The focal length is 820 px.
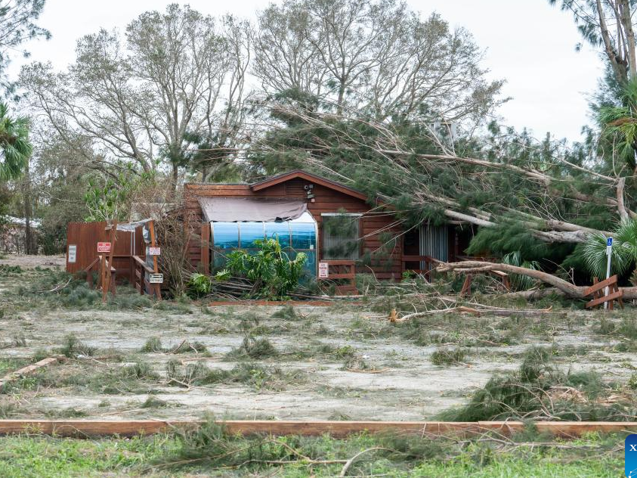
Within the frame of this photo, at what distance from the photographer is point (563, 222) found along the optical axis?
18893mm

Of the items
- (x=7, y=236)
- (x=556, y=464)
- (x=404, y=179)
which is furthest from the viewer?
(x=7, y=236)

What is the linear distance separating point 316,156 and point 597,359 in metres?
17.7

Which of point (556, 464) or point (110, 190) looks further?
point (110, 190)

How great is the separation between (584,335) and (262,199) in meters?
13.3

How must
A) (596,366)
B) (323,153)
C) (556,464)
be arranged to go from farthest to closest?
(323,153)
(596,366)
(556,464)

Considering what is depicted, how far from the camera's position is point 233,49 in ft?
124

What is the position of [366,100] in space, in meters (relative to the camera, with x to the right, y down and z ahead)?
(1.99, -5.72, 33.76)

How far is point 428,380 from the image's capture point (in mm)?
8479

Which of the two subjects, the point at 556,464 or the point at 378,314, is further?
the point at 378,314

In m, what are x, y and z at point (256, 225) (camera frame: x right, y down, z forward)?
(-1.65, -0.35, 21.73)

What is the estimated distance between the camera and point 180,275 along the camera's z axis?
65.0ft

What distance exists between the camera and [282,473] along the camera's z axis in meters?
4.70

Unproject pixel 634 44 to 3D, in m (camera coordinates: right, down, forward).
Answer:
(8.21, -5.06, 21.45)

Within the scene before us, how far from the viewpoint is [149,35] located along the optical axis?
37268 millimetres

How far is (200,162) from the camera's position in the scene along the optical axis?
27.4 metres

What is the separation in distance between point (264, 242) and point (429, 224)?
16.6ft

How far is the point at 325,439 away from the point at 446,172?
16932 mm

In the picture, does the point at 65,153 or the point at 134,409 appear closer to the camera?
the point at 134,409

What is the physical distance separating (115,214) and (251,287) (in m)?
3.80

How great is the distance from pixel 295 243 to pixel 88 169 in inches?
824

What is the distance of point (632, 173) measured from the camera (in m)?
18.2

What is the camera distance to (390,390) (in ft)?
25.3
